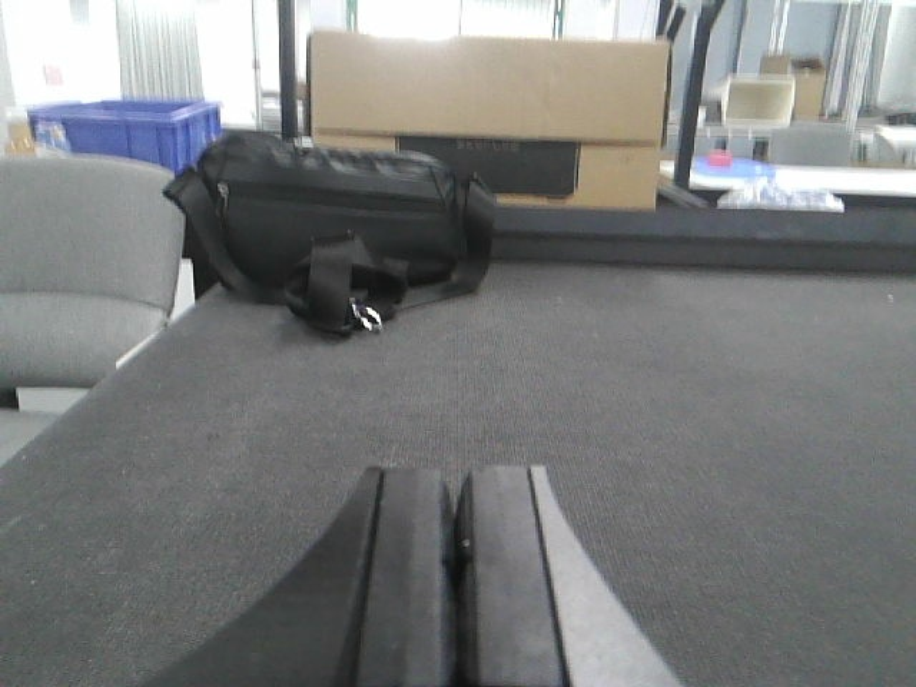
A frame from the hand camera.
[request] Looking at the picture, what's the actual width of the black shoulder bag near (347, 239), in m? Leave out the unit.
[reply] 0.328
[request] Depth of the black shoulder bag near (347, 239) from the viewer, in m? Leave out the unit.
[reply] 0.691
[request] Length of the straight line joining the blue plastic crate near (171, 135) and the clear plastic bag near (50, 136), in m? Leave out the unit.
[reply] 0.208
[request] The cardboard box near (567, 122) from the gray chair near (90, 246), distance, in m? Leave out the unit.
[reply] 0.785
